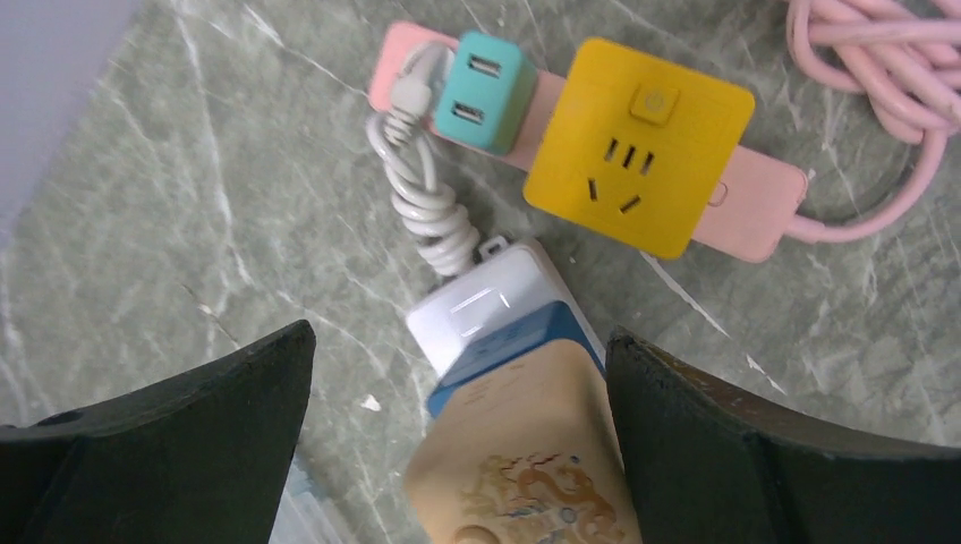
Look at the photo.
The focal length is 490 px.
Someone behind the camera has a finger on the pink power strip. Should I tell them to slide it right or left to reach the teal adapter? left
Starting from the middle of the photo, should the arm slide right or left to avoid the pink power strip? left
